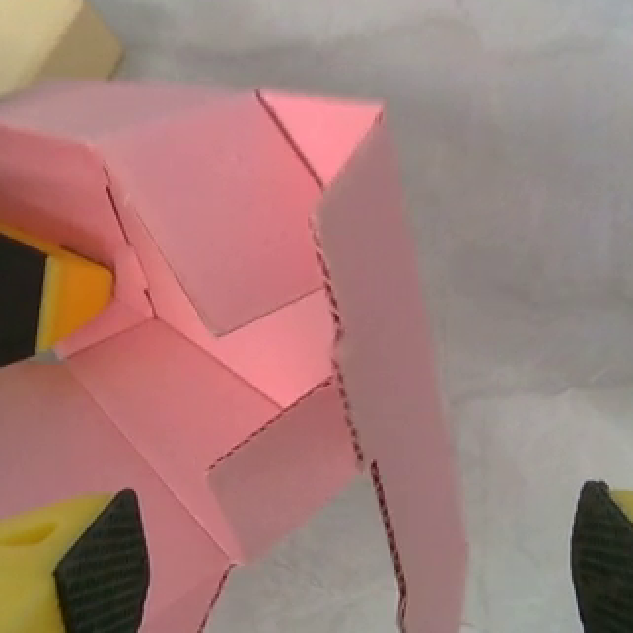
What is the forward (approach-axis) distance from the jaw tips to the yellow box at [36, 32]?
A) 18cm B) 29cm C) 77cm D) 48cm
B
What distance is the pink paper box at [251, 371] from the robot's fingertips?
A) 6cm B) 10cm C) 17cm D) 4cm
C
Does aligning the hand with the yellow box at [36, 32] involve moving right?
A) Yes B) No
B
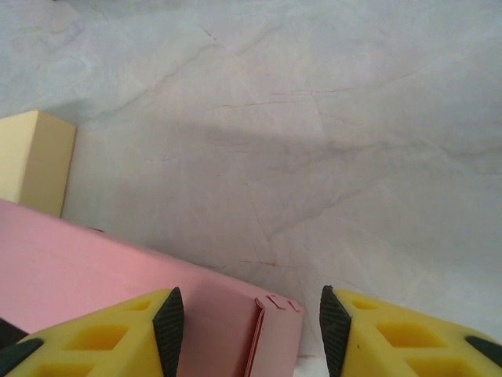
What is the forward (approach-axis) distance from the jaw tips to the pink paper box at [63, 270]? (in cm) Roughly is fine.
3cm
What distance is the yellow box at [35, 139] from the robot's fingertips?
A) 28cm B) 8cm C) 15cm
A
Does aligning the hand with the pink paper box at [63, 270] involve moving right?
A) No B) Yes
A
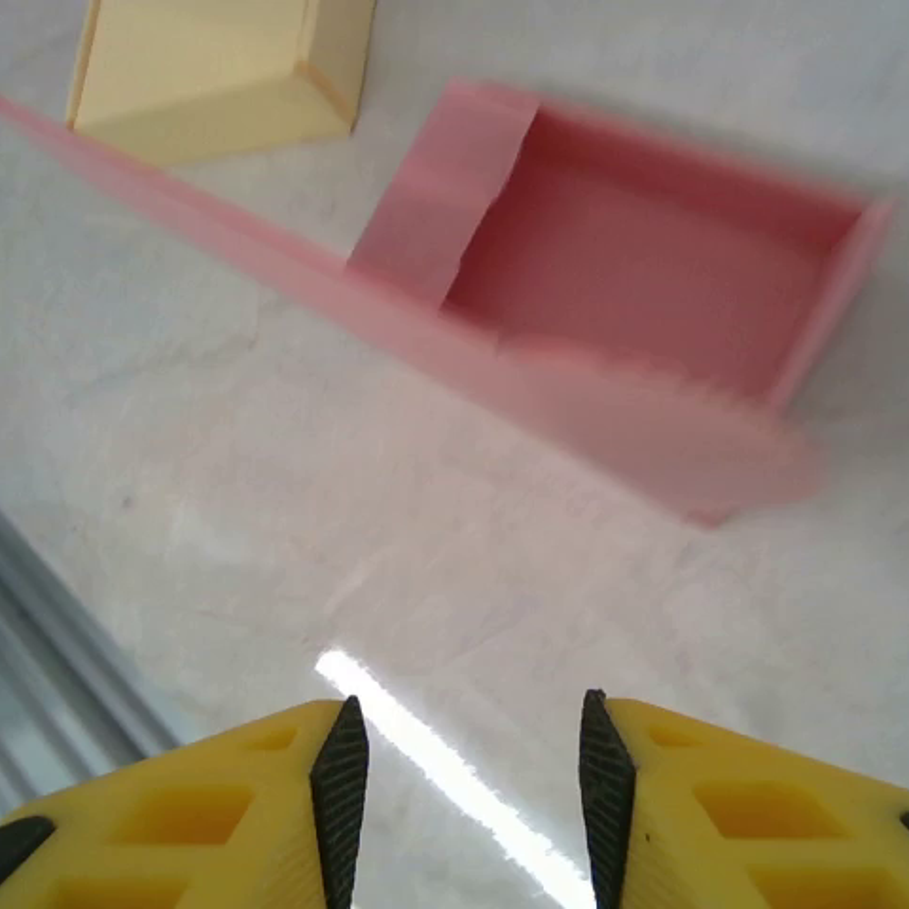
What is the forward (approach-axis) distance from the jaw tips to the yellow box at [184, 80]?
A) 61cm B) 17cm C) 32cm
C
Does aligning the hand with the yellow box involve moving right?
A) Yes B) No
B
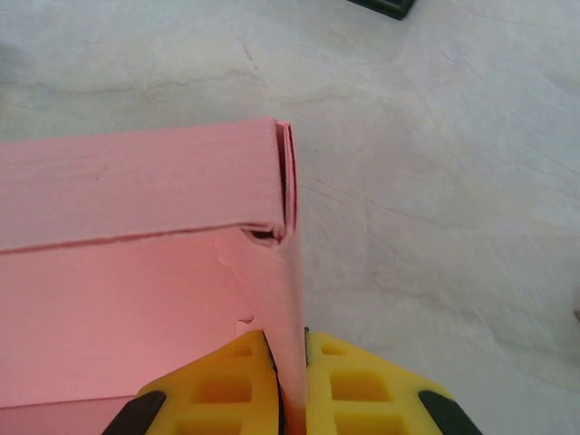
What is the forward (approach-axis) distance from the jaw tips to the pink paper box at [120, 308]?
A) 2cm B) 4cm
B
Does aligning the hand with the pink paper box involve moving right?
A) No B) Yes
A
